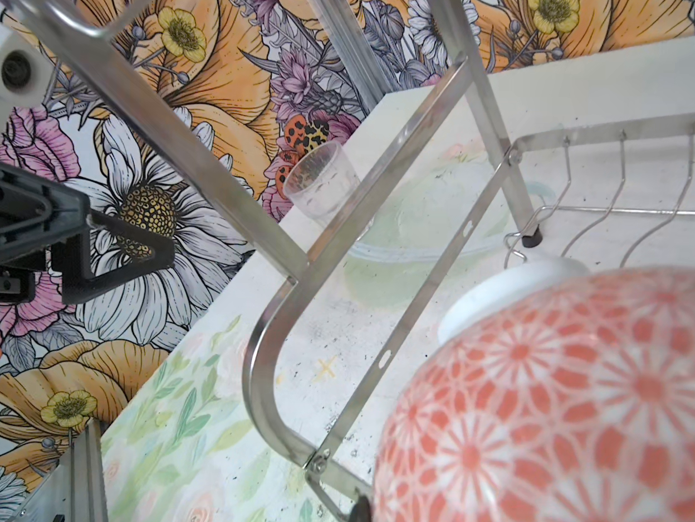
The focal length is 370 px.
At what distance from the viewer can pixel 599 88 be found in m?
0.38

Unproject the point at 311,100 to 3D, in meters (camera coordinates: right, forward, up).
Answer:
(-0.060, 0.717, 0.263)

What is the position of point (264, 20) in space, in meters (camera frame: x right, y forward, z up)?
(-0.125, 0.654, 0.348)

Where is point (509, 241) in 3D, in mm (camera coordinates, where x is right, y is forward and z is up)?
(143, 321, 14)

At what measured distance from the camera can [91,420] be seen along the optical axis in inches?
23.93

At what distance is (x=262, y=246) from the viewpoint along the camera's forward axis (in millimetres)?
170

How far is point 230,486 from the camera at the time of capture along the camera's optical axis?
0.34 metres

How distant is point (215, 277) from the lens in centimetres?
67.7

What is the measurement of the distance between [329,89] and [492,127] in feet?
1.77

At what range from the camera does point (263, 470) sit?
1.070 feet

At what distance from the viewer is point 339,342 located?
1.224 feet

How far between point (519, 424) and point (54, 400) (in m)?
0.72

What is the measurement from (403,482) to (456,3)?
233 mm

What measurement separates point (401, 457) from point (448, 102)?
200 mm

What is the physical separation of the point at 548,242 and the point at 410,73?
1.632ft

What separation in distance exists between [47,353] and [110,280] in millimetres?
415

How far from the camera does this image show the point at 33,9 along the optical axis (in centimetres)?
11.8

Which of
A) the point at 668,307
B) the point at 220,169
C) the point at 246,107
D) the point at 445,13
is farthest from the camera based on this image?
the point at 246,107

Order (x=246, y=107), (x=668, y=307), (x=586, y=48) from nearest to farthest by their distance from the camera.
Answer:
(x=668, y=307) < (x=586, y=48) < (x=246, y=107)

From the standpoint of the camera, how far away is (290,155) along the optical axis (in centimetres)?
71.3

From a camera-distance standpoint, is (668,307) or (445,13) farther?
(445,13)

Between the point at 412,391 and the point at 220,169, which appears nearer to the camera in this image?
the point at 412,391
